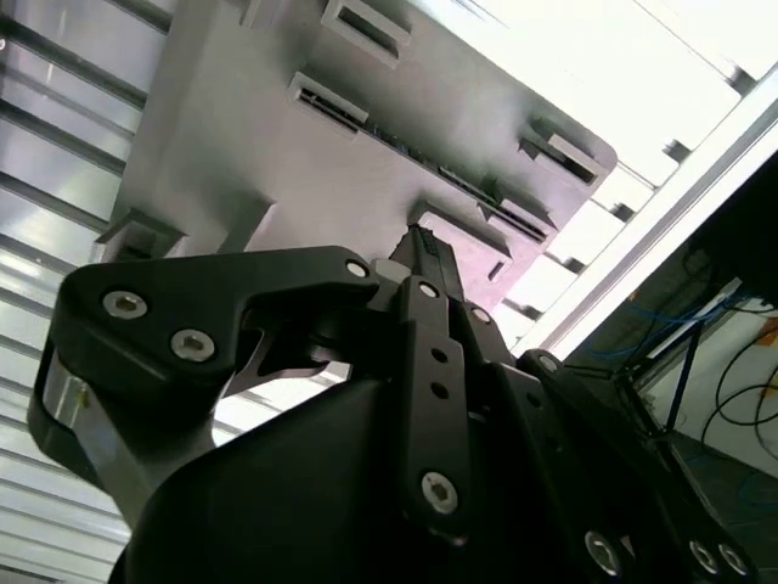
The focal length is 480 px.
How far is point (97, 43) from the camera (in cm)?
22.3
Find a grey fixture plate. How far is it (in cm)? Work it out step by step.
Pixel: (227, 155)
Edge pixels: (149, 101), (600, 182)
Span in the image = √((600 - 149)² + (182 - 101)²) = 458 px
Real span ≈ 21.9 cm
Distance = focal length × real span / span in the image = 480 × 21.9 / 458 = 23.0 cm
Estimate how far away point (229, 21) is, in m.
0.21
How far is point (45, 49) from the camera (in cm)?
22.6
